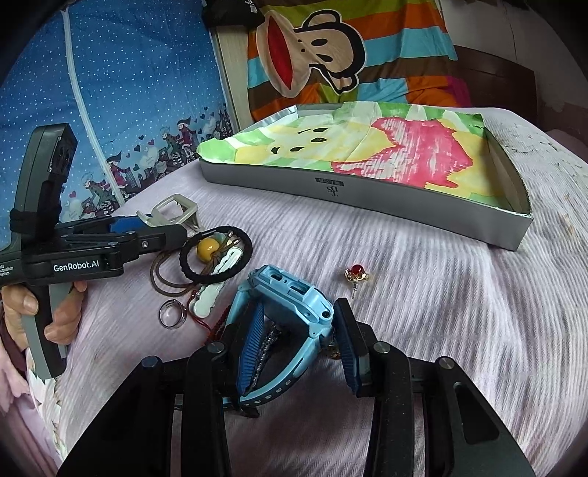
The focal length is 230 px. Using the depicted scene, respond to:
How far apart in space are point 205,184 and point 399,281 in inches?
9.71

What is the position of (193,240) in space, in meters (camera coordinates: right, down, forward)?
(-0.079, -0.006, 0.163)

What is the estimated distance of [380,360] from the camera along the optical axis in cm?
6.8

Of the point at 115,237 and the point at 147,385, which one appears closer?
the point at 147,385

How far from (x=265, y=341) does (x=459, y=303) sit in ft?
0.339

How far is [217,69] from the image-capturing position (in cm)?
87.1

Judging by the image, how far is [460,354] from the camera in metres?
0.075

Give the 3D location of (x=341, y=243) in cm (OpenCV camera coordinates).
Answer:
(3.0, -0.2, 14.7)

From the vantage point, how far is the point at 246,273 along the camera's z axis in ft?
0.489

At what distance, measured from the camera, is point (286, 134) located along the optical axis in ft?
1.098

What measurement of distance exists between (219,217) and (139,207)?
12.3 cm

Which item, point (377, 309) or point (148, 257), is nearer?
point (377, 309)

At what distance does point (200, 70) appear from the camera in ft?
2.539

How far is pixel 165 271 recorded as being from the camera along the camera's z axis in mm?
159

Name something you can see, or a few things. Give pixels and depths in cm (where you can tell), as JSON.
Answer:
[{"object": "silver ring", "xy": [171, 313]}, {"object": "blue wall hanging", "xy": [110, 92]}, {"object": "yellow bead", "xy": [208, 249], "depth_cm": 15.4}, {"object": "red-stone earring", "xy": [357, 275], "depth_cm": 12.4}, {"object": "light-blue watch", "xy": [290, 294], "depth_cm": 10.2}]

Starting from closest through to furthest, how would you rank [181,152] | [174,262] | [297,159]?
[174,262] → [297,159] → [181,152]

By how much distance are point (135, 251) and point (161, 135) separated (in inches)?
35.01

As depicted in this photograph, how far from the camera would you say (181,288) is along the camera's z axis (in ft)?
0.479
